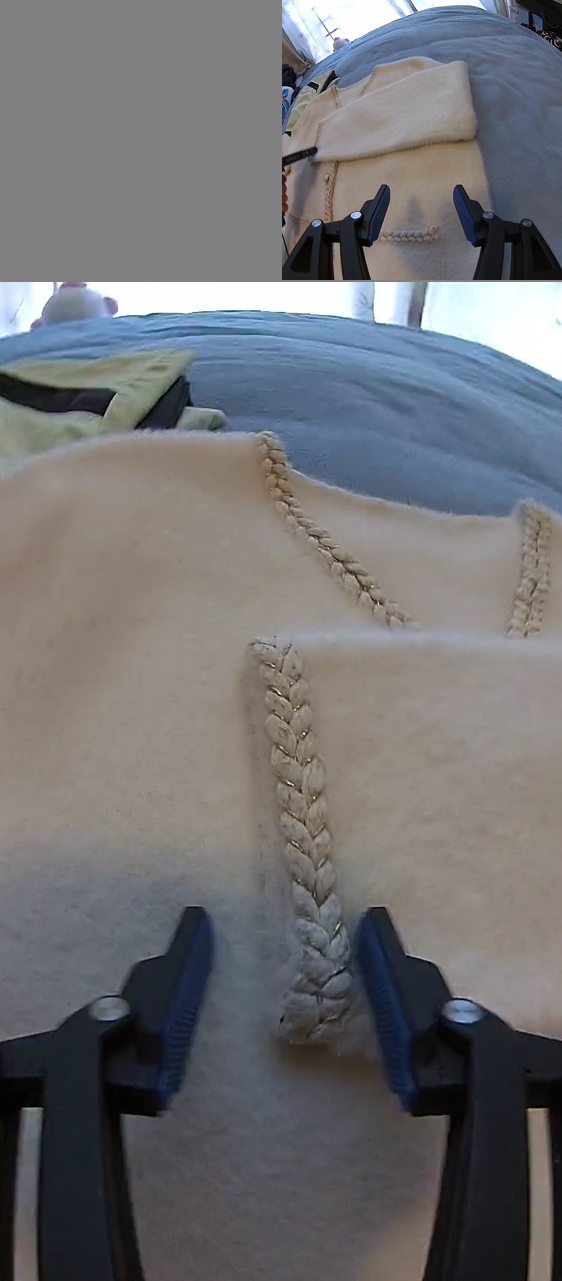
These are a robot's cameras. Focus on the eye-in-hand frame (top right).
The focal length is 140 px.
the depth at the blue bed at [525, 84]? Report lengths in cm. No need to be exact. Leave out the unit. 22
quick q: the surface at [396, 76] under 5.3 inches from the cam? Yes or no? no
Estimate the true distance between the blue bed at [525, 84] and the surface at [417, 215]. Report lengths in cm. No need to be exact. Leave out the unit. 31
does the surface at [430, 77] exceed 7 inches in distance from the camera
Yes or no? yes
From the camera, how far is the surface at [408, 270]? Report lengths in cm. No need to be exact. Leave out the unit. 11
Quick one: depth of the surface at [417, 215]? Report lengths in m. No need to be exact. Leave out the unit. 0.15
